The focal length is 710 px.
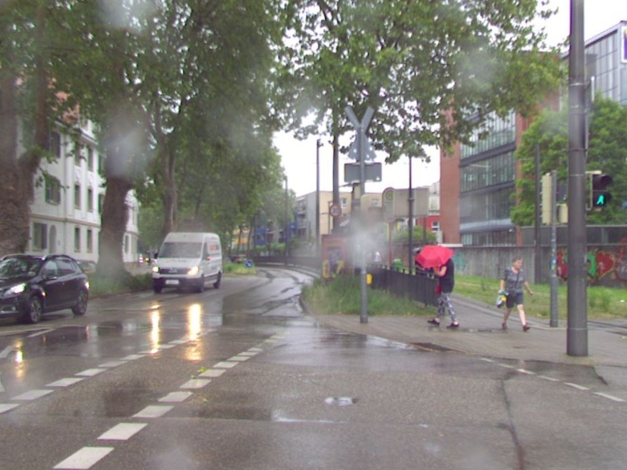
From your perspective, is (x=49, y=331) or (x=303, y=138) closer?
(x=49, y=331)

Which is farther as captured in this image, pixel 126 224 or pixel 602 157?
pixel 602 157

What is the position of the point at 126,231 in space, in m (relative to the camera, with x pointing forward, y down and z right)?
(30.25, -0.13, -8.00)

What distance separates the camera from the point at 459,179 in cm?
7138

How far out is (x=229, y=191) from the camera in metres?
46.5

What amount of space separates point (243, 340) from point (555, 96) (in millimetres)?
15451

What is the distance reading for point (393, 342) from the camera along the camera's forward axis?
13.4 meters

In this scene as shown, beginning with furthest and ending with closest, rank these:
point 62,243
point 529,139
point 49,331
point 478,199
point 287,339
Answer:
point 478,199, point 529,139, point 62,243, point 49,331, point 287,339

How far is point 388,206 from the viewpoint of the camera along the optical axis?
2398 centimetres

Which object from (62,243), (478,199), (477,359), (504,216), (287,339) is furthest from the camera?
(478,199)

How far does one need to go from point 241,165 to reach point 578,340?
103 feet

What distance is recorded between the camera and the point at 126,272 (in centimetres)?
3004

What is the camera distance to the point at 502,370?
1500cm

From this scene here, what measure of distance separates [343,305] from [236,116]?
32.3ft

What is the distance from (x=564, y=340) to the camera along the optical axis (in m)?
13.5

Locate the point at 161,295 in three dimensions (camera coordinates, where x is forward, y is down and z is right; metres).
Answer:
(29.13, 2.43, -6.24)

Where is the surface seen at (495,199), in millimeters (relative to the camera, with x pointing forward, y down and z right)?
(62824, -3115, 16168)

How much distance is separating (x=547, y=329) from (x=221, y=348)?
789 cm

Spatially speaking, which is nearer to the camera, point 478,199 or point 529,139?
point 529,139

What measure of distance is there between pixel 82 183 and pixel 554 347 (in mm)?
44558

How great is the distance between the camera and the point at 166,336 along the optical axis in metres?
28.8

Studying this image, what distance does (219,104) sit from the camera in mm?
31957

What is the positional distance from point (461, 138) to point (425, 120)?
6.16m
